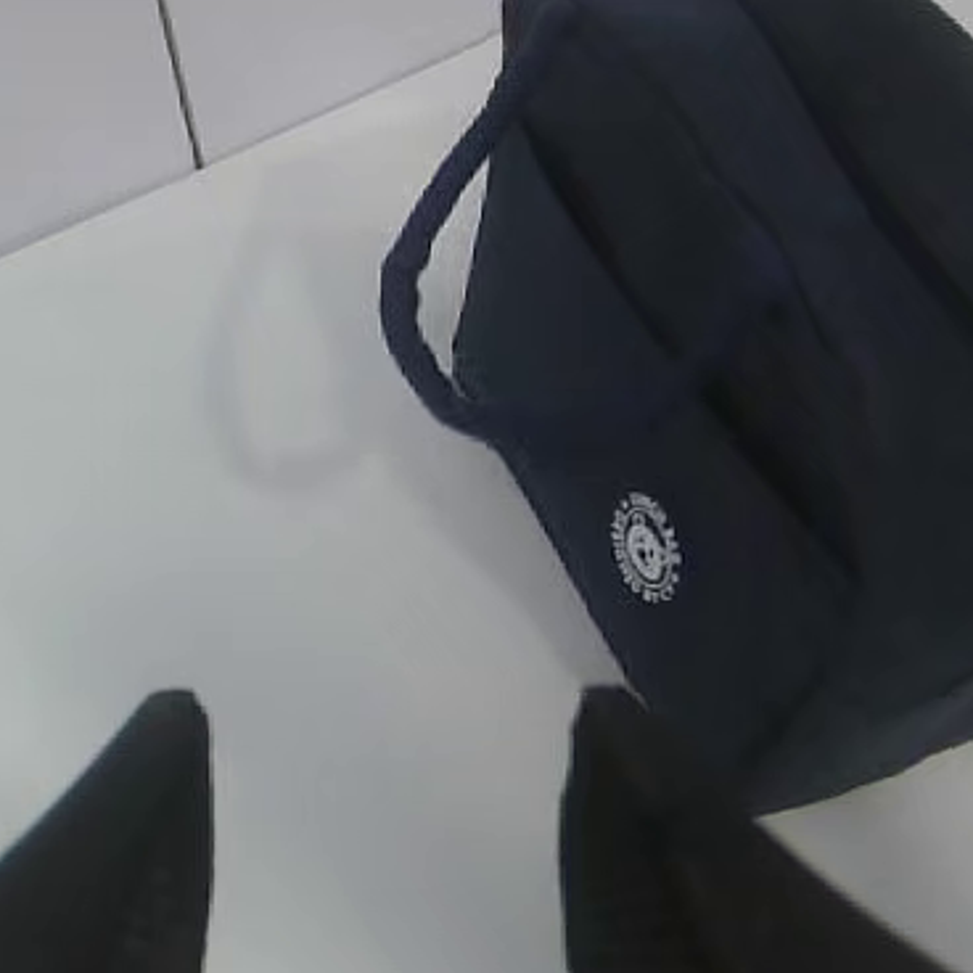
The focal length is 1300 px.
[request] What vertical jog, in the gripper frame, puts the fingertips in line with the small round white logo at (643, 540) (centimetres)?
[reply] Move 8.9 cm down.
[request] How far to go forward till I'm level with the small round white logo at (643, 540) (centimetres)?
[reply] Around 24.7 cm forward.
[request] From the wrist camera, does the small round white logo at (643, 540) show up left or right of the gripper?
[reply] Should be right.
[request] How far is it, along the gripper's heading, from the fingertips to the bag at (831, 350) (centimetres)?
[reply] 17.7 cm more.
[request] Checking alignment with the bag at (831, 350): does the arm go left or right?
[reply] Right, as far as I can tell.
